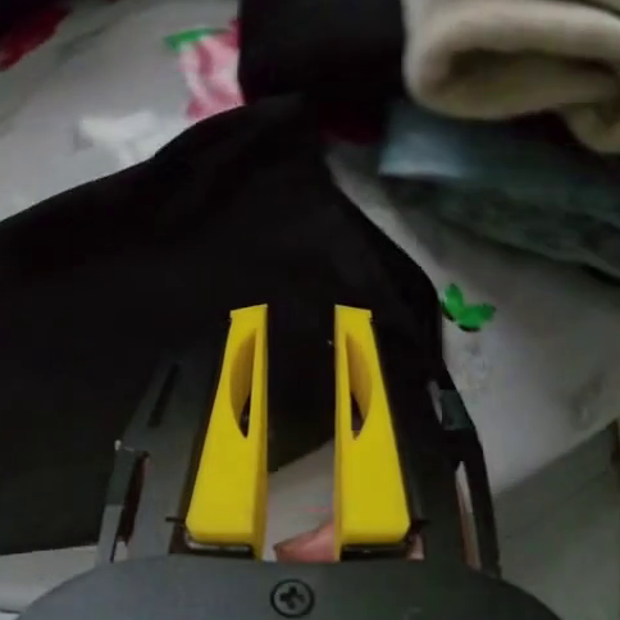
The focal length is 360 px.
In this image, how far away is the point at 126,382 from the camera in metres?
0.21

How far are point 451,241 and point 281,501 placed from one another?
0.692ft

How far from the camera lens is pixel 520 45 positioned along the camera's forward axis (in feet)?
0.36

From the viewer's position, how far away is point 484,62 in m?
0.13

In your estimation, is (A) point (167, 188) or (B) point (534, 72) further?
(A) point (167, 188)

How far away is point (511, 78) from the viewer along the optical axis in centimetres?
12.9

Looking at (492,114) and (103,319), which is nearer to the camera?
(492,114)

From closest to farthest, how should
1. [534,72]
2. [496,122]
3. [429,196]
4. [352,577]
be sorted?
1. [352,577]
2. [534,72]
3. [496,122]
4. [429,196]

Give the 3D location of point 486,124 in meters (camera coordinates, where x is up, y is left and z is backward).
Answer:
(0.106, -0.103, -0.180)

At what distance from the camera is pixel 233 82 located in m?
0.27

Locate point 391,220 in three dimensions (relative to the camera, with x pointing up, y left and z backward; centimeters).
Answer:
(6.3, -5.8, -24.9)

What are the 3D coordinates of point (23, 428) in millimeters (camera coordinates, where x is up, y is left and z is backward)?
(-83, 202, -197)

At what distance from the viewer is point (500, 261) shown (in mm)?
248

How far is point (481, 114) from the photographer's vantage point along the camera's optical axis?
0.485ft

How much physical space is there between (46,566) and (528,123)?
1.436 feet

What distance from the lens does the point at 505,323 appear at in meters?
0.24

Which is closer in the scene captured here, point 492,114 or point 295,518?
point 492,114

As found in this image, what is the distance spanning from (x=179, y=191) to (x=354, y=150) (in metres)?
0.13

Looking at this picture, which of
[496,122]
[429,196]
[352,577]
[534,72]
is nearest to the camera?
[352,577]

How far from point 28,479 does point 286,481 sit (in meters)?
0.19

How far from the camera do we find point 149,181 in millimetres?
227

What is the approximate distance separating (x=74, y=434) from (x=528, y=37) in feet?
1.07

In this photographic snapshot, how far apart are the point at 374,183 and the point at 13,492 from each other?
0.35m
